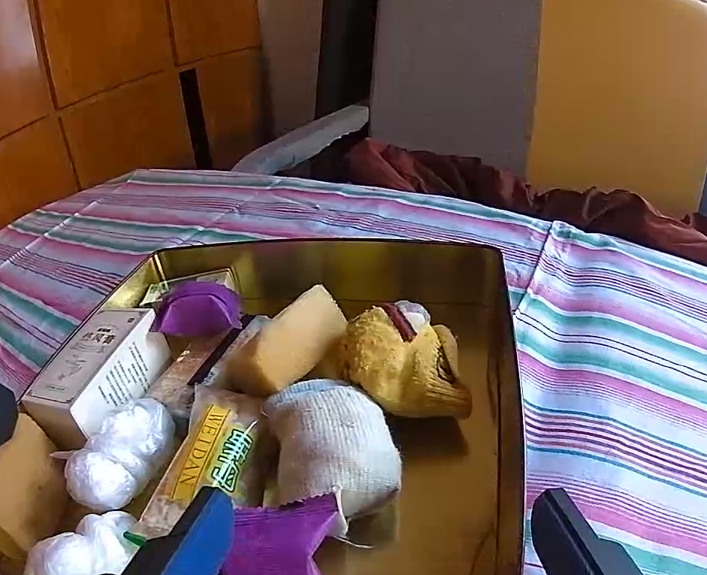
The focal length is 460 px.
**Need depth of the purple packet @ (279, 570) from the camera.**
From the lens, the purple packet @ (279, 570) is about 14.0 cm away.

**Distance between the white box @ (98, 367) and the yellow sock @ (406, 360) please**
The white box @ (98, 367) and the yellow sock @ (406, 360) sit about 17.1 cm from each other.

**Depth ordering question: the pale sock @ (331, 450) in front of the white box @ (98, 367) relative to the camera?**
yes

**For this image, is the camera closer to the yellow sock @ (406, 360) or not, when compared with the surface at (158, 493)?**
no

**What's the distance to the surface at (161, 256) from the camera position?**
The surface at (161, 256) sits 35.3 cm from the camera.

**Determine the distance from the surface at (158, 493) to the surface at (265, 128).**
The surface at (158, 493) and the surface at (265, 128) sit about 140.4 cm from each other.

